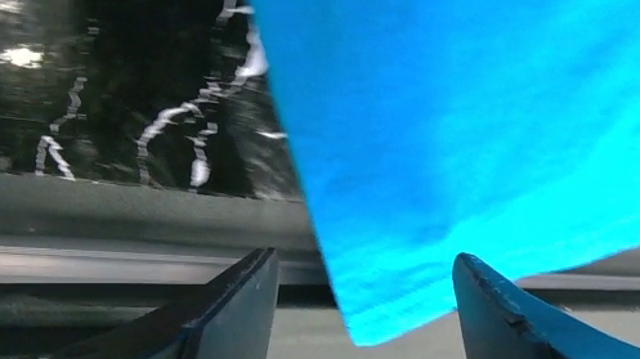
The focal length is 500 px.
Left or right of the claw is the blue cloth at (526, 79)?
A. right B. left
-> A. right
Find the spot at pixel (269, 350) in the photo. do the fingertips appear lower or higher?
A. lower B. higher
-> B. higher
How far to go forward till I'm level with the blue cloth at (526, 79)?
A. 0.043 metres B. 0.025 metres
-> B. 0.025 metres
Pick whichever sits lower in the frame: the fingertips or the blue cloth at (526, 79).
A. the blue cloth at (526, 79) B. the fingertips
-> B. the fingertips
